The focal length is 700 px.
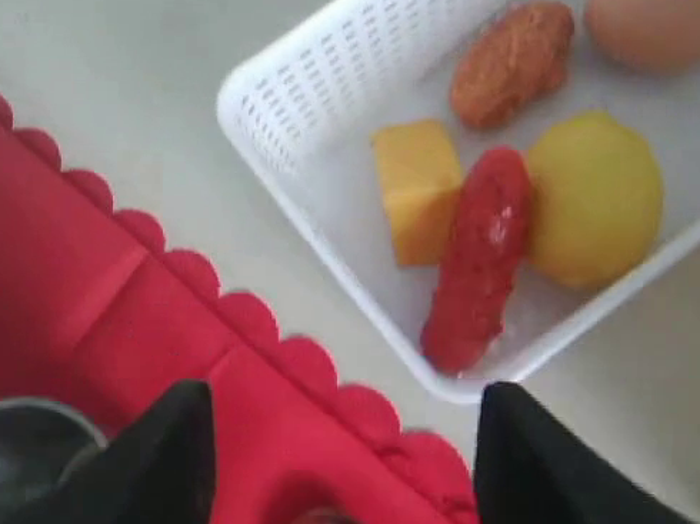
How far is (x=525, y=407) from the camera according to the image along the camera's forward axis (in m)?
0.106

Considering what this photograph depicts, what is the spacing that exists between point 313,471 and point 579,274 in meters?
0.133

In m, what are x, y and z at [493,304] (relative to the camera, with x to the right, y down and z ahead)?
(0.054, 0.016, 0.264)

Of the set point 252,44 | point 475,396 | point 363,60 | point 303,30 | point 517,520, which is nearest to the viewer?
point 517,520

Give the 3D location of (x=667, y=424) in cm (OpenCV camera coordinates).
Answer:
(12.6, 6.4, 28.6)

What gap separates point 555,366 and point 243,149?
157mm

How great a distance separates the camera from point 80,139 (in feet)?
1.173

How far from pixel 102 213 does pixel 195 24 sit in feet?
0.365

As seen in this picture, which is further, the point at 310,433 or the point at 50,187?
the point at 50,187

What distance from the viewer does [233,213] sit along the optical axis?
0.335 m

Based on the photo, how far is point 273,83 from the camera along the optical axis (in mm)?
262

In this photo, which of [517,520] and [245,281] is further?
[245,281]

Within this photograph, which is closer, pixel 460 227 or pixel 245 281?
pixel 460 227

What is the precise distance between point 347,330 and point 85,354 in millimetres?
120

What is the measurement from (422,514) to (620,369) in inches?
3.94

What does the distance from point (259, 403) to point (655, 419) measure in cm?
16.1

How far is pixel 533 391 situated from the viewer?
0.972ft

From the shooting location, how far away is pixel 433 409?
30.0cm

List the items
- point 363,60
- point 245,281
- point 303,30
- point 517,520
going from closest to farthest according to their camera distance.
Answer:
point 517,520 < point 303,30 < point 363,60 < point 245,281

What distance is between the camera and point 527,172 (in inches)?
10.16

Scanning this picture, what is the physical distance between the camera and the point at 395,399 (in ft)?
0.994

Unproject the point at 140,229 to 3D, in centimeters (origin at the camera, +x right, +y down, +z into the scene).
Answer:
(-10.0, -1.6, 33.7)

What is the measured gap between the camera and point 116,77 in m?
0.364
